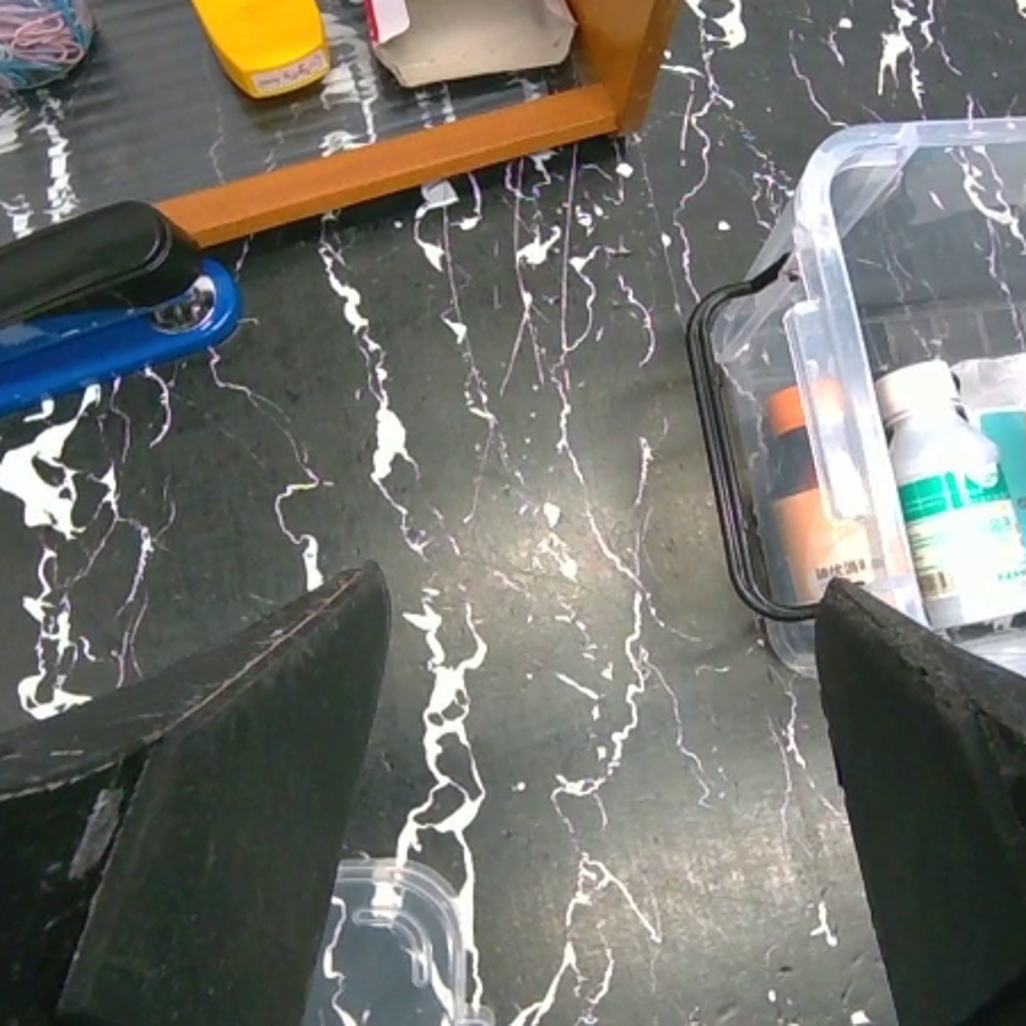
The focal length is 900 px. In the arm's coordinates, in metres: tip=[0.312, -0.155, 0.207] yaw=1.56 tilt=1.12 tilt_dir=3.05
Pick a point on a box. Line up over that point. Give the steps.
Box: pixel (494, 14)
Going straight down, the gripper lands at: (517, 657)
Gap right in the picture ~ -0.019 m
Gap up in the picture ~ 0.258 m
Picture right, in the arm's axes = (cos(yaw), sin(yaw)) = (cos(1.56), sin(1.56)) = (0.011, 1.000)
Picture up, in the arm's axes = (-sin(yaw), cos(yaw)) = (-1.000, 0.011)
Move = gap right * picture right + gap up * picture up = -0.019 * (0.011, 1.000) + 0.258 * (-1.000, 0.011) = (-0.258, -0.016) m
New position = tip + move = (0.312, -0.155) + (-0.258, -0.016) = (0.054, -0.171) m
Distance to move = sqrt((-0.258)**2 + (-0.016)**2) = 0.258 m
Already lined up (within 0.02 m)? 0.258 >= 0.02, so no
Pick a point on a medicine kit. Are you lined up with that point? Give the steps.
Medicine kit: pixel (1020, 253)
Going straight down, the gripper lands at: (517, 657)
Gap right in the picture ~ 0.204 m
Gap up in the picture ~ 0.168 m
Picture right, in the arm's axes = (cos(yaw), sin(yaw)) = (cos(1.56), sin(1.56)) = (0.011, 1.000)
Picture up, in the arm's axes = (-sin(yaw), cos(yaw)) = (-1.000, 0.011)
Move = gap right * picture right + gap up * picture up = 0.204 * (0.011, 1.000) + 0.168 * (-1.000, 0.011) = (-0.166, 0.206) m
New position = tip + move = (0.312, -0.155) + (-0.166, 0.206) = (0.146, 0.051) m
Distance to move = sqrt((-0.166)**2 + 0.206**2) = 0.265 m
Lined up (within 0.02 m)? 0.265 >= 0.02, so no
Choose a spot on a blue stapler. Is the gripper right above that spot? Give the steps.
Blue stapler: pixel (110, 292)
Going straight down, the gripper lands at: (517, 657)
Gap right in the picture ~ -0.140 m
Gap up in the picture ~ 0.112 m
Picture right, in the arm's axes = (cos(yaw), sin(yaw)) = (cos(1.56), sin(1.56)) = (0.011, 1.000)
Picture up, in the arm's axes = (-sin(yaw), cos(yaw)) = (-1.000, 0.011)
Move = gap right * picture right + gap up * picture up = -0.140 * (0.011, 1.000) + 0.112 * (-1.000, 0.011) = (-0.114, -0.139) m
New position = tip + move = (0.312, -0.155) + (-0.114, -0.139) = (0.198, -0.294) m
Distance to move = sqrt((-0.114)**2 + (-0.139)**2) = 0.180 m
Lined up (within 0.02 m)? 0.180 >= 0.02, so no
